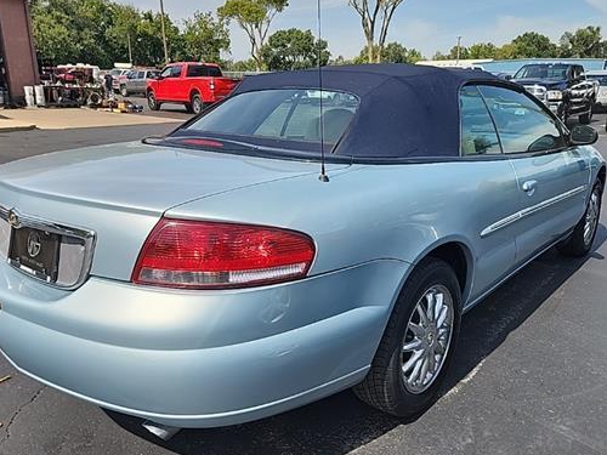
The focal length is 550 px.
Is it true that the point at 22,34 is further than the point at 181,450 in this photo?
Yes

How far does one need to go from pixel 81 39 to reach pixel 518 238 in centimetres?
5055

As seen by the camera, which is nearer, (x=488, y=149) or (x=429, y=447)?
(x=429, y=447)

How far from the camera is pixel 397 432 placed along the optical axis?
2477 millimetres

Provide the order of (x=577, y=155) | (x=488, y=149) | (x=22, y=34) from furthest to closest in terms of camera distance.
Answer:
1. (x=22, y=34)
2. (x=577, y=155)
3. (x=488, y=149)

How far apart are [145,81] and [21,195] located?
3165cm

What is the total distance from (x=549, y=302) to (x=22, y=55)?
870 inches

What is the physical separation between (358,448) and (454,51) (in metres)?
77.0

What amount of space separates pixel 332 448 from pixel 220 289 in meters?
1.05

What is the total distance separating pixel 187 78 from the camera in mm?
21276

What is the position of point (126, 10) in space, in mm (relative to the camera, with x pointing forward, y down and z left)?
(53109, -20740, 16828)

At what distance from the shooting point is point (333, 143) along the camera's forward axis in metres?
2.57

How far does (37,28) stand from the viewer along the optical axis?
41982 millimetres

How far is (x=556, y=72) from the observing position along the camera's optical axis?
16157 mm

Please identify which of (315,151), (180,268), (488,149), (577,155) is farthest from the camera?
(577,155)

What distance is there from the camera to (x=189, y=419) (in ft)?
6.03

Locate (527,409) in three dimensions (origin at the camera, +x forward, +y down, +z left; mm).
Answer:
(2605, 876, -1078)

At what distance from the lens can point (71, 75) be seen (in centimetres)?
2446

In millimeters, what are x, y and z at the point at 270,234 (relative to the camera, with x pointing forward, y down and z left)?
(1810, 24, 109)

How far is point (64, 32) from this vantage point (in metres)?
43.0

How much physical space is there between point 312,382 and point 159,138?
6.00 ft

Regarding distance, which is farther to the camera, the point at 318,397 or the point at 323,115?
the point at 323,115

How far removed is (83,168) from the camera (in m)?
2.35
